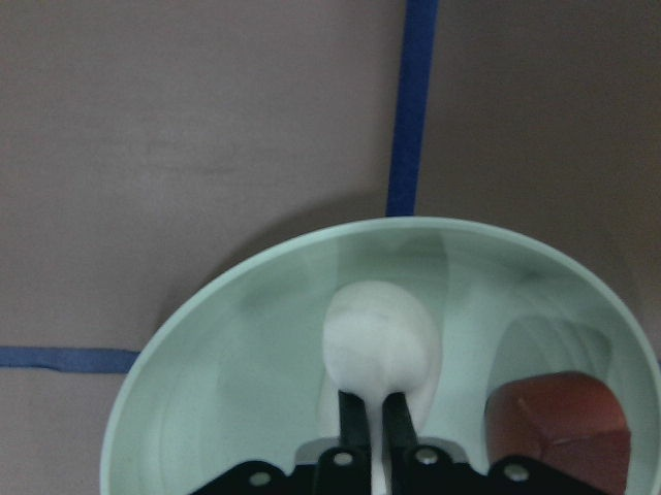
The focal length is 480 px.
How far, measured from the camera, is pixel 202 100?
0.501ft

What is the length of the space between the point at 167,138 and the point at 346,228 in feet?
0.213

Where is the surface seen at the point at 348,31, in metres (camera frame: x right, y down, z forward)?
(0.005, -0.068, 0.150)

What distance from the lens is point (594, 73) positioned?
159mm

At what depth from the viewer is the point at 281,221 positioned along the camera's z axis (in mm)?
165

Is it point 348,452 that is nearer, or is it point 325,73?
point 348,452

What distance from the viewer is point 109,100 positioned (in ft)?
0.495

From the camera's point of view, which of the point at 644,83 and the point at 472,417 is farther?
the point at 472,417

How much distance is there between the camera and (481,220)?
0.560ft

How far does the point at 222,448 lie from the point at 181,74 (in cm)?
13.5

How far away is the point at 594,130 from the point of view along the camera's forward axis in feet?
0.541

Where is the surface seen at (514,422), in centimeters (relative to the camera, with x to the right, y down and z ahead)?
(5.9, 5.7, 15.6)

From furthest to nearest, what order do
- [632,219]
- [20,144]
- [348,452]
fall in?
1. [632,219]
2. [20,144]
3. [348,452]

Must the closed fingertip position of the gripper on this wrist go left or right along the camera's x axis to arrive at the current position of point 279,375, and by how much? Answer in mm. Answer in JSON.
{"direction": "left", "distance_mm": 32}

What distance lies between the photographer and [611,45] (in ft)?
0.516

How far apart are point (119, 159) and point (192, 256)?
1.56 inches

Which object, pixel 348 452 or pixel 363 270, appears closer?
pixel 348 452

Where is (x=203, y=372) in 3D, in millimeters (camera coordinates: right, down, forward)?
(-46, 44, 169)

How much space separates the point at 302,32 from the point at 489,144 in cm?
7.2

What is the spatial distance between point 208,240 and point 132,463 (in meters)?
0.083

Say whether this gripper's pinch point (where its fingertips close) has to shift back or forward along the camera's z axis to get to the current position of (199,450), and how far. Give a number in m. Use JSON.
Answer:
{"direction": "forward", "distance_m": 0.022}

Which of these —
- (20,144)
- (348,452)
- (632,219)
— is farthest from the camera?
(632,219)

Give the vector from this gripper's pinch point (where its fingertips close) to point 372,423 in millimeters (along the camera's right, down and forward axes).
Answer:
(0, -4, -14)

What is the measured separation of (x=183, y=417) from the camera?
175 mm

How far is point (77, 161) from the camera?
15.5 cm

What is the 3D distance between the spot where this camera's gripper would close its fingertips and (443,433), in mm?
47
